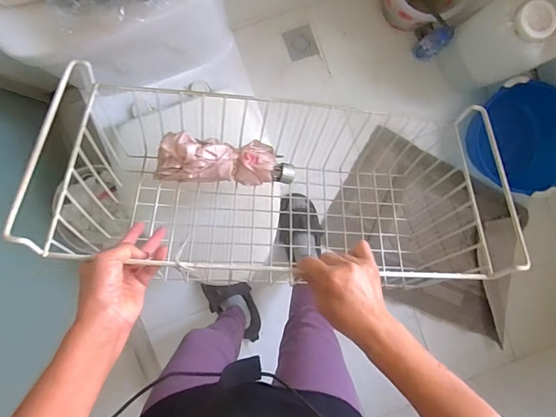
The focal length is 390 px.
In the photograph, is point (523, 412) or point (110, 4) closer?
point (110, 4)

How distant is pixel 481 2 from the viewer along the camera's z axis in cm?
104.6

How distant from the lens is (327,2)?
124.1 centimetres

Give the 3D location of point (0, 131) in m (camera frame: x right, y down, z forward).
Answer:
(-0.504, -0.141, 0.720)

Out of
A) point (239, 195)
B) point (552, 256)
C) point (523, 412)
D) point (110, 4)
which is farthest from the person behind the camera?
point (552, 256)

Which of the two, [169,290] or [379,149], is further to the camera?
[379,149]

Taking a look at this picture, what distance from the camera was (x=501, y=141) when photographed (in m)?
1.268

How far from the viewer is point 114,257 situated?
47.0 cm

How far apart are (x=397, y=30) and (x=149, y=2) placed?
3.143 ft

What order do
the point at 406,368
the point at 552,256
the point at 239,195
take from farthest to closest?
the point at 552,256, the point at 239,195, the point at 406,368

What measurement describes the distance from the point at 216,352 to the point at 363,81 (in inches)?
38.94

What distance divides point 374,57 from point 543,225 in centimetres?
88.1

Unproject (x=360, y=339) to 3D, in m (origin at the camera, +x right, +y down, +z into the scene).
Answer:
(0.096, 0.150, 0.457)

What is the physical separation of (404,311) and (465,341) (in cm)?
22.6

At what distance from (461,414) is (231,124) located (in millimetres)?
514

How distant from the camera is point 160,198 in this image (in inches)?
28.13

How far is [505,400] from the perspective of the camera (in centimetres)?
134.1

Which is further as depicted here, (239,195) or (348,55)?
(348,55)

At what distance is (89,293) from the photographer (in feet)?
1.460

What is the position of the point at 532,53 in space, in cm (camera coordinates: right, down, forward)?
(65.8, -39.9, 96.3)

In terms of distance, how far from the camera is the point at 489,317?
1358mm

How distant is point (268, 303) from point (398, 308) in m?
0.453

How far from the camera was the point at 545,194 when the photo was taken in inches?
49.42
